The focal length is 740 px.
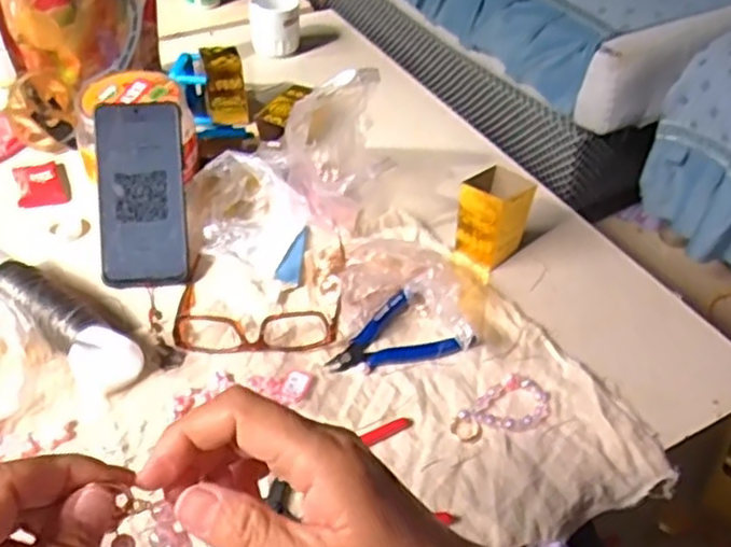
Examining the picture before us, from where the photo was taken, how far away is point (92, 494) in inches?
10.64

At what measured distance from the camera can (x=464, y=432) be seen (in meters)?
0.552

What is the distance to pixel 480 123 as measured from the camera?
58.31 inches

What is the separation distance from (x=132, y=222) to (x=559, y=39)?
2.785ft

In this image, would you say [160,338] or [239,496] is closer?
[239,496]

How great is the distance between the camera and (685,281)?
1.449 meters

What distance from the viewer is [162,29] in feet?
3.432

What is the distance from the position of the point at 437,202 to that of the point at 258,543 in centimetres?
51.2

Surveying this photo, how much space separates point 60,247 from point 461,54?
0.989 meters

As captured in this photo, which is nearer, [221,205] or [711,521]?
[221,205]

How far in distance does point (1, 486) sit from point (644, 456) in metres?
0.444

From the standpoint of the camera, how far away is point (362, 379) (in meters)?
0.579

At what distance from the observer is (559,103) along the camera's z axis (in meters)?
1.263

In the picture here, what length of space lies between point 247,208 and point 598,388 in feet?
1.181

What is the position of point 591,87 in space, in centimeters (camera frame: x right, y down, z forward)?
(36.4, -30.0, 118.8)

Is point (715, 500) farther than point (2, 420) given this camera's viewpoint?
Yes

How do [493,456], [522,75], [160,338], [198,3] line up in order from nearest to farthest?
[493,456], [160,338], [198,3], [522,75]

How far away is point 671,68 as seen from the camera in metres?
1.186

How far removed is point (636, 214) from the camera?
149.0 cm

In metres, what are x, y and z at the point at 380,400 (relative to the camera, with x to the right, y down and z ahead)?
(0.011, 0.098, 0.569)

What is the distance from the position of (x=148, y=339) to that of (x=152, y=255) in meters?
0.082

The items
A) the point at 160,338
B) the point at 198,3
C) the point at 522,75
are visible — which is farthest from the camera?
the point at 522,75

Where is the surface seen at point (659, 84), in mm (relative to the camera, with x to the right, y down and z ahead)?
(476, -307, 1193)
